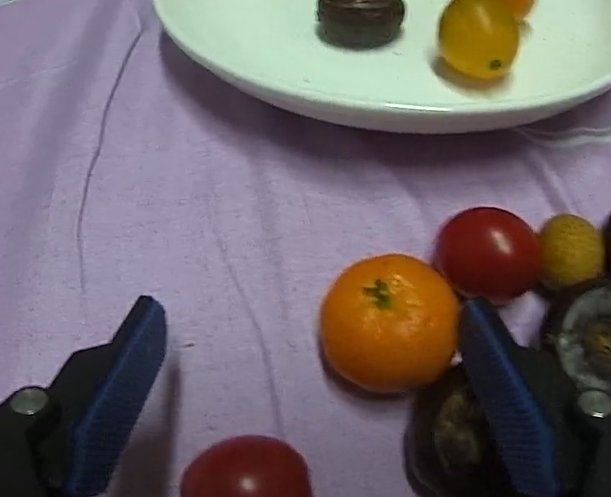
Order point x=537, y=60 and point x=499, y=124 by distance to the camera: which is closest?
Point x=499, y=124.

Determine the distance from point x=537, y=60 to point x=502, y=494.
Roughly 18.5 cm.

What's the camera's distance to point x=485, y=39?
Roughly 17.4 cm.

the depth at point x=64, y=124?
Roughly 20.5 cm.

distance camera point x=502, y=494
Roughly 10.5 cm.

